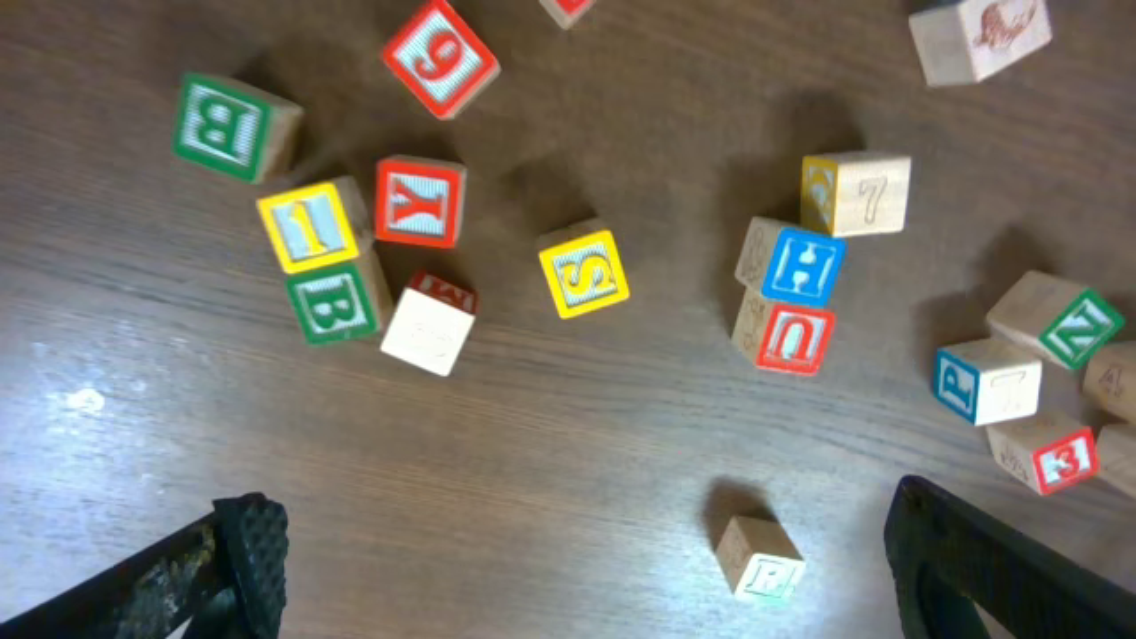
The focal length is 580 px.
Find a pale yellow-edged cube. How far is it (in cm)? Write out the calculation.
Position in the image: (854, 183)
Edge pixels: (856, 153), (856, 235)
Apparent size = 235 - 153 = 82 px
Real size ~ 3.3 cm
Distance from the camera = focal length * real size / apparent size = 580 * 3.3 / 82 = 23.3 cm
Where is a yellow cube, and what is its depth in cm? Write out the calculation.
Position in the image: (581, 265)
Edge pixels: (546, 280), (619, 256)
Apparent size = sqrt((619 - 546)**2 + (280 - 256)**2) = 77 px
Real size ~ 3.1 cm
Distance from the camera = focal length * real size / apparent size = 580 * 3.1 / 77 = 23.4 cm
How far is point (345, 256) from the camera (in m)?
0.224
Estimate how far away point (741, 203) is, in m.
0.260
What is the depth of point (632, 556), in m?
0.321
